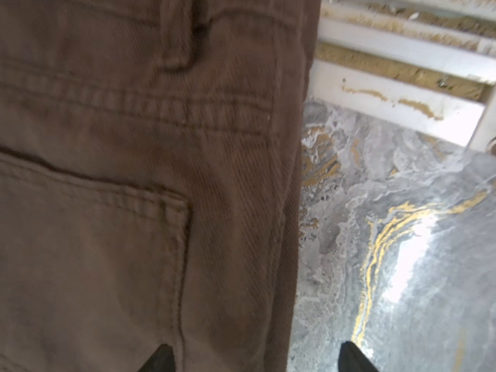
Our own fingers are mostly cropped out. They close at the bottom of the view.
Still short of the trousers at pixel x=115, y=135 after the jaws advance 2cm straight ahead? -> Yep.
Still short of the back pocket at pixel x=63, y=249 after the jaws advance 6cm straight ahead? -> Nope.
With respect to the gripper, is the back pocket at pixel x=63, y=249 located on the left or on the right? Reply in plain English. -> From what I can see, left.
How much should the hand move in the plane normal to the approach direction to point right at the trousers at pixel x=115, y=135? A rough figure will do. Reply in plain English. -> Just 5cm left and 7cm up.
